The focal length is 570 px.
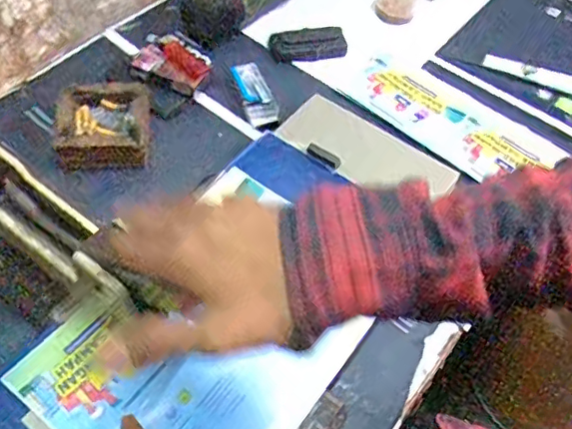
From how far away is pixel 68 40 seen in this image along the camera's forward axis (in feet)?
2.554

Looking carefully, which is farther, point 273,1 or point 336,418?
point 273,1

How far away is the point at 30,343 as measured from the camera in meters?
0.507

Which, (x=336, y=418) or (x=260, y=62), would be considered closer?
(x=336, y=418)

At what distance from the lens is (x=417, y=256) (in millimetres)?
254

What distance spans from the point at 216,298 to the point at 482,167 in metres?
0.513

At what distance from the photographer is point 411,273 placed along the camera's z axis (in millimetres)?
254

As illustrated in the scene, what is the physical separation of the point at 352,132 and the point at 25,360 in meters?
0.435

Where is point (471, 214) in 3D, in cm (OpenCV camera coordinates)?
(8.6, 0.0, 26.4)

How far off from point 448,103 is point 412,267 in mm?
557

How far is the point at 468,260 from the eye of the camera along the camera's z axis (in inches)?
10.21

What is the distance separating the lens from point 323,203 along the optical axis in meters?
0.275

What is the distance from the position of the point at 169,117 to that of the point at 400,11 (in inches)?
15.37

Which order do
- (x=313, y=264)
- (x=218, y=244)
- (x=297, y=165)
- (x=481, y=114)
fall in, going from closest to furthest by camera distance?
(x=313, y=264)
(x=218, y=244)
(x=297, y=165)
(x=481, y=114)

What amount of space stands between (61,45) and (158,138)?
23.2 centimetres

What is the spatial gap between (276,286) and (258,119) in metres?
0.490

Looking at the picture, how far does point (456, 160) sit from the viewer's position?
0.695 meters

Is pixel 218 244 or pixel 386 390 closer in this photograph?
pixel 218 244

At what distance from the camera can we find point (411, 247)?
0.832ft

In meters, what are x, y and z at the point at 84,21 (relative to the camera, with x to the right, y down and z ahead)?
(-0.276, -0.264, 0.783)

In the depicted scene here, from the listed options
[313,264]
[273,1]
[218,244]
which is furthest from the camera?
[273,1]

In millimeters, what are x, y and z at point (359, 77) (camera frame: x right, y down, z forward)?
(101, -187, 781)

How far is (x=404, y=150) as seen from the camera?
687mm
